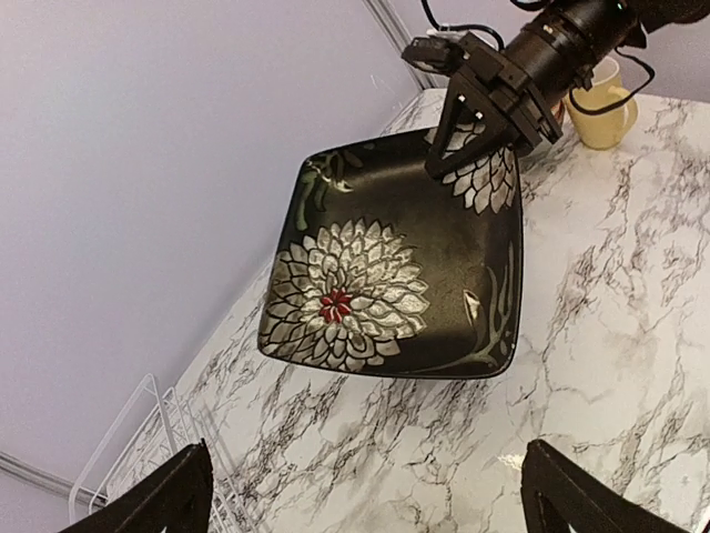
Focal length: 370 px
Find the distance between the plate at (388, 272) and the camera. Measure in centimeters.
Roughly 27.3 centimeters.

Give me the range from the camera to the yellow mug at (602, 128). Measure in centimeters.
Estimated at 36.5 centimeters.

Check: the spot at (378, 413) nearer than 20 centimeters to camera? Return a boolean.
False

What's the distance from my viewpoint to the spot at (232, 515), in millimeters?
382 millimeters, roughly.

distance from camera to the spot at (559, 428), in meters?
0.262 meters, roughly.

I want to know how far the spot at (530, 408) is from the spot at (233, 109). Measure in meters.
Looks like 0.607 meters.

